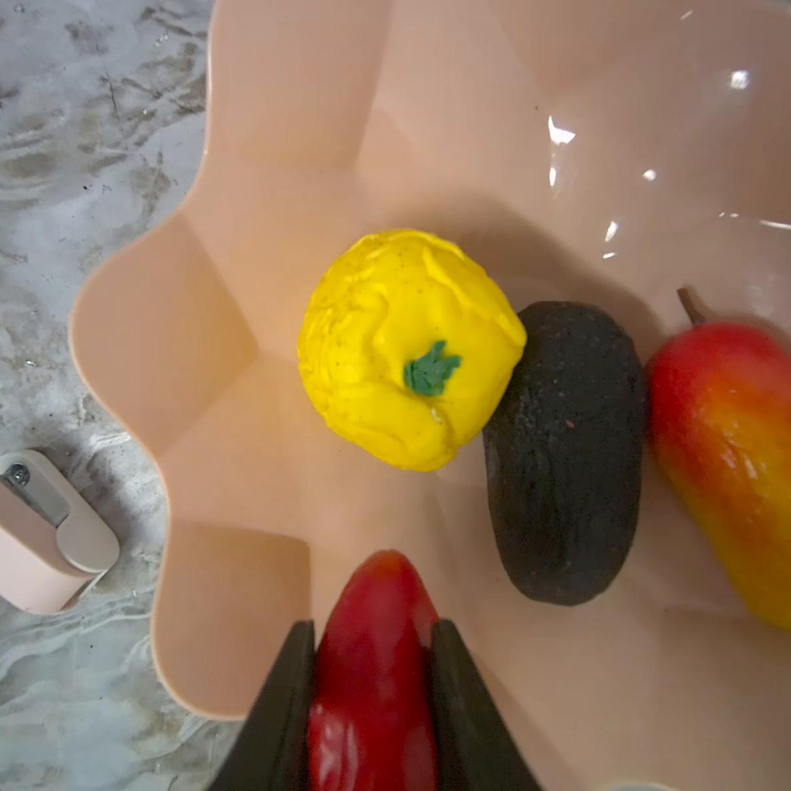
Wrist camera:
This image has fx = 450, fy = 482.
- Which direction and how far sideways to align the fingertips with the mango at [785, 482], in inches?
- right: 4.2 in
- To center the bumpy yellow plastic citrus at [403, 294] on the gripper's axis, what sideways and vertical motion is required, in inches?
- right: 0.3 in; up: 2.3 in
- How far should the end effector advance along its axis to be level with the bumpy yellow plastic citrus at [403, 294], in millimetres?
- approximately 45 mm
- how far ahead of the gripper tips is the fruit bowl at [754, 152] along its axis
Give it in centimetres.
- approximately 8.5 cm
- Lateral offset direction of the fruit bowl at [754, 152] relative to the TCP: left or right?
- right
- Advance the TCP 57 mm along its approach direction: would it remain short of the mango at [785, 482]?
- nope
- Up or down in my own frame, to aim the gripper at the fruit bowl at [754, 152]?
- up
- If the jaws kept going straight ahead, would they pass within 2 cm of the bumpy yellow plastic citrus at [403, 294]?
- nope
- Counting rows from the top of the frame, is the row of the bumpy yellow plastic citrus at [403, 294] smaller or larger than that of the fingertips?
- smaller
